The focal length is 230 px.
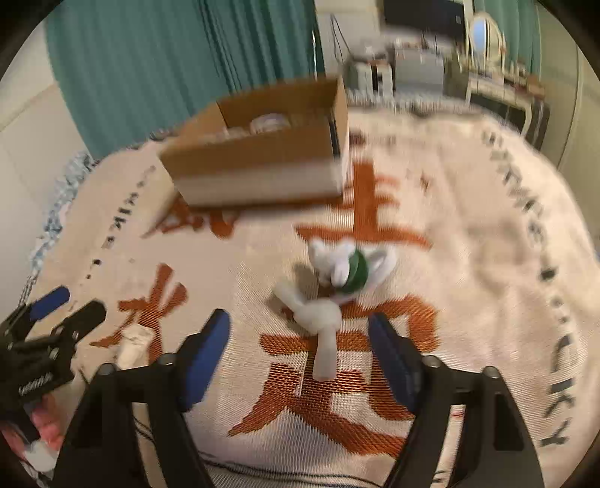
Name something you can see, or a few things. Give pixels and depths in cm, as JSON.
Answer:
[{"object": "white plush toy", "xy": [339, 270], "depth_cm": 14.8}]

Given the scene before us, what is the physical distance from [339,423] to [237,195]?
253 millimetres

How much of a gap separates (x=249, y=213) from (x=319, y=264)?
15.4 cm

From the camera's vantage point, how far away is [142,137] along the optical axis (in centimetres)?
95.6

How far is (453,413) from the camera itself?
112 mm

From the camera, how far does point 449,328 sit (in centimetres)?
14.0

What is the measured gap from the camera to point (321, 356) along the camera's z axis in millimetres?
151

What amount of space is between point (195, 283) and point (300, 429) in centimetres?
18.1

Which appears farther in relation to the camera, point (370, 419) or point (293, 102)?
point (293, 102)

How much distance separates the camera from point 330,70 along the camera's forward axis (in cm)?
154.6

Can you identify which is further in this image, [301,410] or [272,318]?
[272,318]

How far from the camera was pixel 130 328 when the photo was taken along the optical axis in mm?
192

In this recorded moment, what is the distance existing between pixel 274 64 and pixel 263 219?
83.28 inches

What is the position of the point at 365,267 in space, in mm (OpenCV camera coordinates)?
(47, 11, 162)

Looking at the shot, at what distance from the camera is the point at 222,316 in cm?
10.0

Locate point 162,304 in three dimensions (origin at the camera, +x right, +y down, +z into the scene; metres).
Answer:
(-0.159, 0.062, 0.231)

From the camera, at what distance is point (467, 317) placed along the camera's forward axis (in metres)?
0.14
